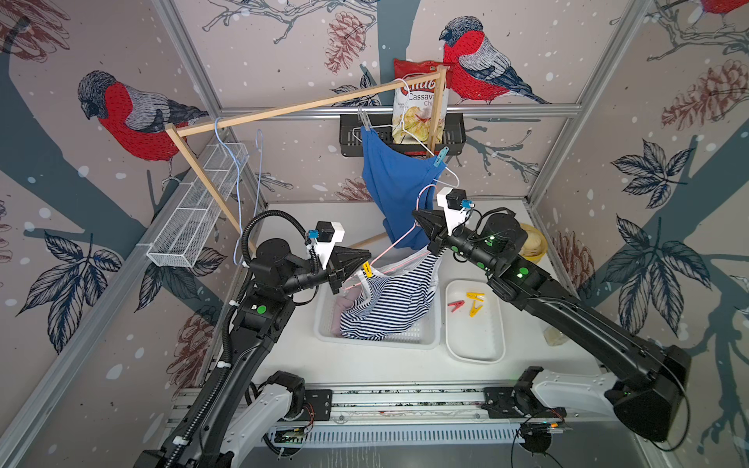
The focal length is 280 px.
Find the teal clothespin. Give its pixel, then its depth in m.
(440, 158), 0.717 m
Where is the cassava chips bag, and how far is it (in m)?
(414, 106), 0.870 m
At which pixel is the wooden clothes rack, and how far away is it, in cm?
(174, 131), 53.1 cm
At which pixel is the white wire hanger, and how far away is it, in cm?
(402, 125), 91.4 cm
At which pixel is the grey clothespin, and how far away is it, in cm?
(363, 115), 79.6 cm
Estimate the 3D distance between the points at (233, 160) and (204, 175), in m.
0.070
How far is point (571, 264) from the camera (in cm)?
104.3
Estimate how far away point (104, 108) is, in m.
0.587
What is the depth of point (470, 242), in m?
0.560
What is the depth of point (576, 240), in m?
1.010
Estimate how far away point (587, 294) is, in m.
0.964
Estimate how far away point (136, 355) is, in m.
0.649
